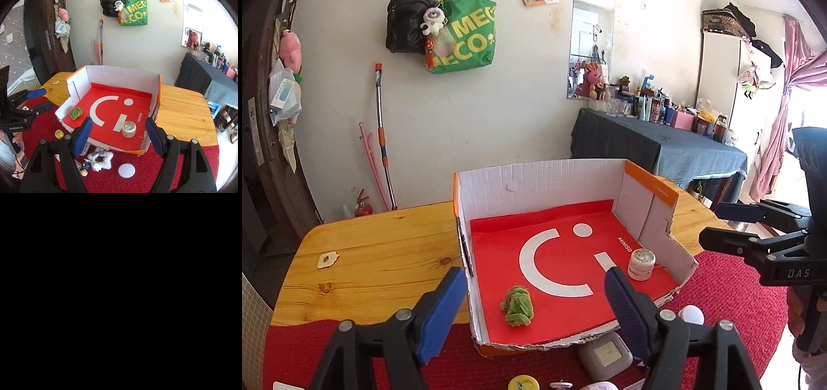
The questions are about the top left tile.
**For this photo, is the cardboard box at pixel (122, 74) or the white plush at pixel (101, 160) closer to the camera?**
the white plush

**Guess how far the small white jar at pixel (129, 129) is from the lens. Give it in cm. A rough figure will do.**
approximately 20 cm

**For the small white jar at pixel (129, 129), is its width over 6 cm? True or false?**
false

